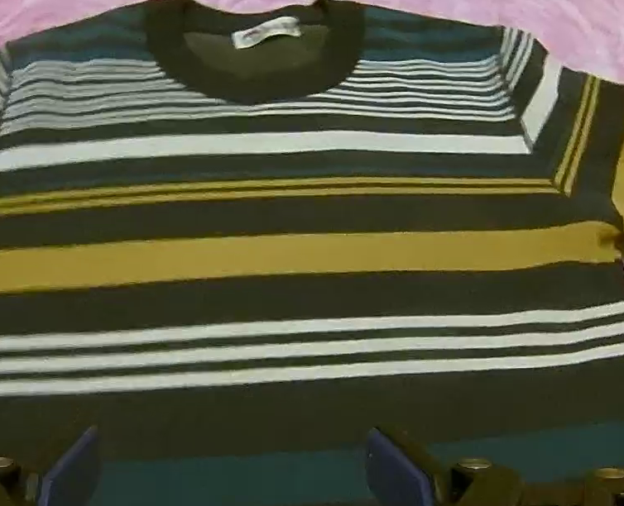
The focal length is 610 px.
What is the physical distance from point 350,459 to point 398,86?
27.4 cm

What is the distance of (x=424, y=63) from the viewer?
47.2cm

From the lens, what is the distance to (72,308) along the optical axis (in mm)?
343

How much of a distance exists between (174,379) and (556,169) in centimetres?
29.9

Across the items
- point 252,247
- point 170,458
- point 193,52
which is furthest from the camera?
point 193,52

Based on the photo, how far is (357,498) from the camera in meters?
0.30

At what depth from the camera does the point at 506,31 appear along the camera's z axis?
497 mm

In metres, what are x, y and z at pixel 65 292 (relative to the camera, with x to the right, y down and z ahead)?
(-0.144, 0.022, 0.348)

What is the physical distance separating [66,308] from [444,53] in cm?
34.2

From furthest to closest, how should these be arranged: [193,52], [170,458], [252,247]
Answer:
[193,52] → [252,247] → [170,458]

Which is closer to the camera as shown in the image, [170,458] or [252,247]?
[170,458]

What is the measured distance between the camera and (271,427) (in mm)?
319

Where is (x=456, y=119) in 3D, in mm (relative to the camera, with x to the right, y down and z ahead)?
(107, -97, 446)

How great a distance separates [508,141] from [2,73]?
1.267ft

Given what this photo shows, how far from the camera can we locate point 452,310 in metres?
0.36

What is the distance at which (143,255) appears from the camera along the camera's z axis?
1.196 ft

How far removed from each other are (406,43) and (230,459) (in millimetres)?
343

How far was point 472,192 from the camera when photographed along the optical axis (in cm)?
41.0

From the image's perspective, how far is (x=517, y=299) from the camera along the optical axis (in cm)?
37.0

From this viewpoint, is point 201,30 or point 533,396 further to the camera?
point 201,30

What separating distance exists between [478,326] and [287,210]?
0.14m

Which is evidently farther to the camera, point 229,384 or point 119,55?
point 119,55

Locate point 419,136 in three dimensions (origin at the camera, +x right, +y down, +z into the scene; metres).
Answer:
(0.076, -0.081, 0.432)
